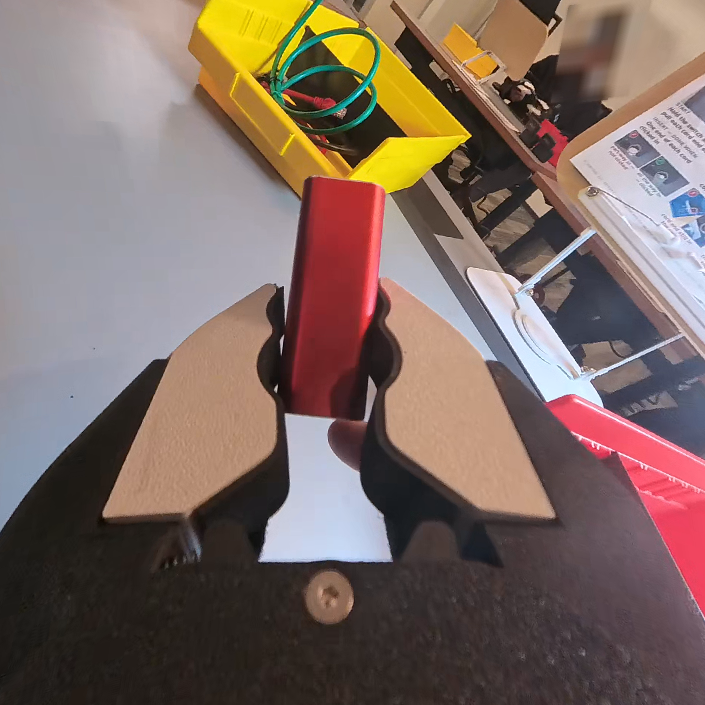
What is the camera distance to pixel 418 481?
70 mm

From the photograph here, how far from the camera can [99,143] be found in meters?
0.256

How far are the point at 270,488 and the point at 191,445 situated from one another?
0.016 meters

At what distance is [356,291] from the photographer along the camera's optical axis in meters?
0.105

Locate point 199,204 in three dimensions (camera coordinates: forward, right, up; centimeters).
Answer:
(28.9, -11.7, 11.3)

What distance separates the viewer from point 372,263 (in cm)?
10.7

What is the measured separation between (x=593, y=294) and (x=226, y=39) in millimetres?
1662

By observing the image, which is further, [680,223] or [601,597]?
[680,223]

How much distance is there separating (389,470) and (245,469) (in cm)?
2.5

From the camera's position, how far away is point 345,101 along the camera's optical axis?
1.195ft

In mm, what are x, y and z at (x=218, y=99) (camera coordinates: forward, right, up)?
(366, -133, 250)

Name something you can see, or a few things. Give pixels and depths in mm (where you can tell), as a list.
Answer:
- yellow bin (244, 42): 381 mm
- red ethernet switch (332, 301): 104 mm
- grey table (31, 223): 201 mm
- green ethernet cord (327, 78)

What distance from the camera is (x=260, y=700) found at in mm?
45

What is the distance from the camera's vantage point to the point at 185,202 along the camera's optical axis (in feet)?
0.922

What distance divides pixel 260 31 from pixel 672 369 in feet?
4.367

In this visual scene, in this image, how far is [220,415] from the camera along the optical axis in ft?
0.260

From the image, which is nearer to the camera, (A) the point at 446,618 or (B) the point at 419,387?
(A) the point at 446,618
